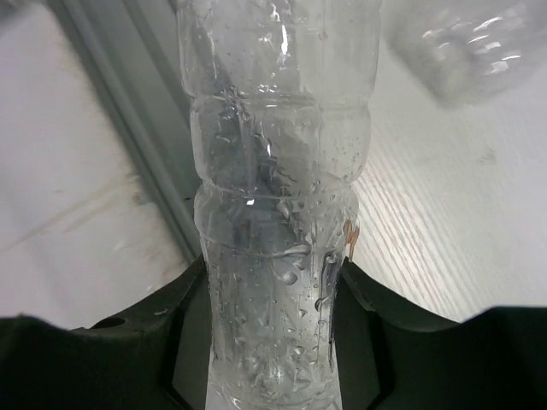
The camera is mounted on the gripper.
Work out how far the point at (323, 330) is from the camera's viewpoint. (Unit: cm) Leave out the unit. 12.6
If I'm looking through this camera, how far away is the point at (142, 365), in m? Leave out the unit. 0.062
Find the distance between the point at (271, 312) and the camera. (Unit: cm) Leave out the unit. 12.2
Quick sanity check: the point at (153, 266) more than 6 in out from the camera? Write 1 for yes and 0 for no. 1
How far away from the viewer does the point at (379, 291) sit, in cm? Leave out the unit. 9.6
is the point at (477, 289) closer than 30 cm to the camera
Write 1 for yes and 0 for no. 1
